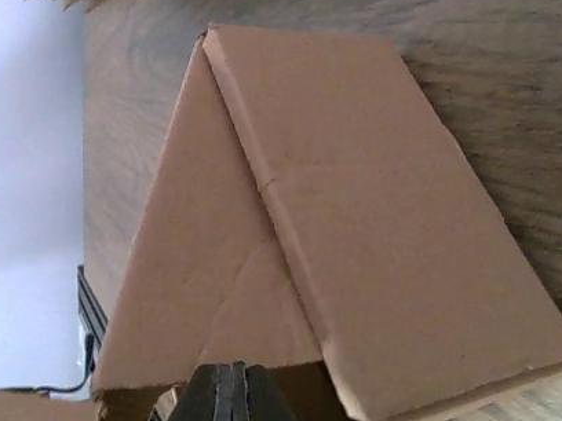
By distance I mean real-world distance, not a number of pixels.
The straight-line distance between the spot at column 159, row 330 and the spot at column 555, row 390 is 9.6 centimeters.
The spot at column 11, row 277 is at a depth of 69.5 centimeters.
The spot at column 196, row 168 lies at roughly 12.6 centimeters from the camera.
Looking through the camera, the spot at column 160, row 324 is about 10.2 centimeters away.
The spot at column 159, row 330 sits 10.1 centimeters from the camera.
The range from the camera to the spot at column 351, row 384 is 10.0 centimeters.
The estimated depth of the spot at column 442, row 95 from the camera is 15.8 centimeters.
